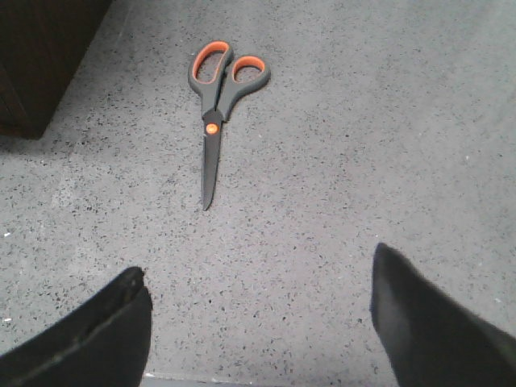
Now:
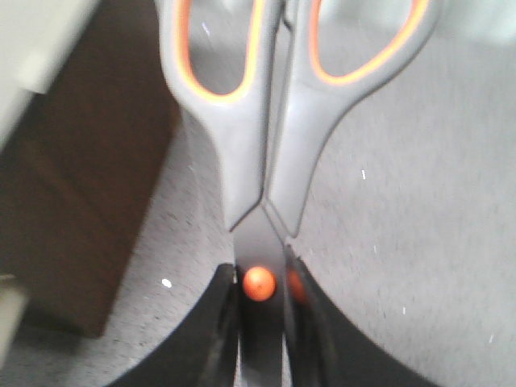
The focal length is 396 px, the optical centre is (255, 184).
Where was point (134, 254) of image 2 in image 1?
[74, 78]
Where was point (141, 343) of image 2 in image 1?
[83, 142]
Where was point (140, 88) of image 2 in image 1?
out of view
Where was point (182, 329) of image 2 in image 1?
on the gripper
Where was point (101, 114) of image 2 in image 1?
out of view
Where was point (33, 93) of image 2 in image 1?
out of view
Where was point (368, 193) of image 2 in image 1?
[306, 38]
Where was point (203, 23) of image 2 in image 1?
out of view
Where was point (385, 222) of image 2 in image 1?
[323, 58]
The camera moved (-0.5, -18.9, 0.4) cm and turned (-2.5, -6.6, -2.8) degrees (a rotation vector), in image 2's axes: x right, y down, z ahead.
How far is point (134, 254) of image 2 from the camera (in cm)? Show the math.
Same point in image 1: (74, 78)
Lens distortion: small
Without the rotation = (74, 78) rotated by (2.5, 6.6, 2.8) degrees = (130, 57)
Disparity in y = 57 - 254 = -197 px
Pixels from centre = 57 - 184 = -127 px
Depth = (focal length · move down - pixels from centre · move ahead) / disparity = (396 · (-18.9) - (-127) · 0.4) / (-197) = (-7484.4 - (-50.8)) / (-197) = -7433.6 / (-197) = 37.7 cm
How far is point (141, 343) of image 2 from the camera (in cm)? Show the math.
Same point in image 1: (83, 142)
Lens distortion: small
Without the rotation = (83, 142) rotated by (2.5, 6.6, 2.8) degrees = (137, 120)
Disparity in y = 120 - 343 = -223 px
Pixels from centre = 120 - 184 = -64 px
Depth = (focal length · move down - pixels from centre · move ahead) / disparity = (396 · (-18.9) - (-64) · 0.4) / (-223) = (-7484.4 - (-25.6)) / (-223) = -7458.8 / (-223) = 33.4 cm
